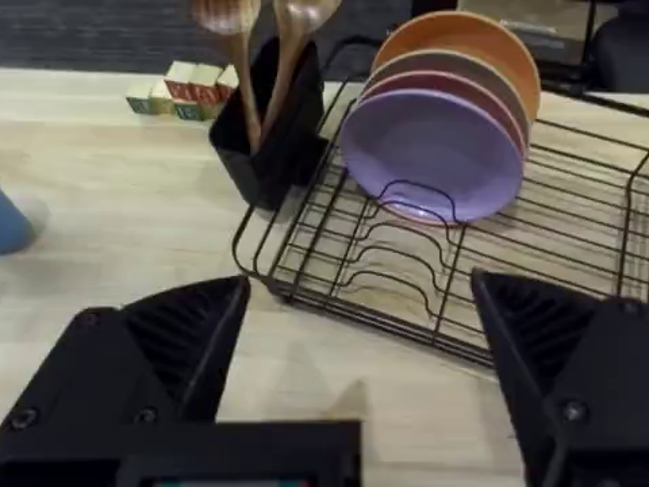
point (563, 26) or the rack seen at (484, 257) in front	rack seen at (484, 257)
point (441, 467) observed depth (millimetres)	433
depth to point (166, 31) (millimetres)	1821
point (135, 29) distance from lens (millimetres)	1838
